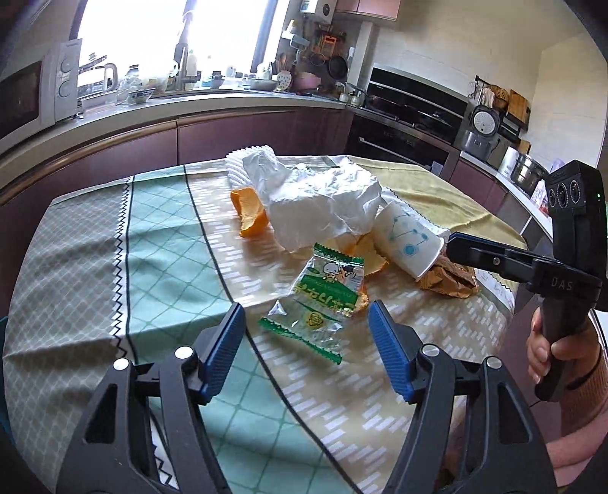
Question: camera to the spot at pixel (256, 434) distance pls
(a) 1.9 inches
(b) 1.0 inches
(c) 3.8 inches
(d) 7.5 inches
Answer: (c) 3.8 inches

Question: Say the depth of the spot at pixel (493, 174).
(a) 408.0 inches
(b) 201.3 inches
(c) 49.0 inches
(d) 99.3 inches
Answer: (c) 49.0 inches

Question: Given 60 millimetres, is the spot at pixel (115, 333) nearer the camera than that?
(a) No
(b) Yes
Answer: (a) No

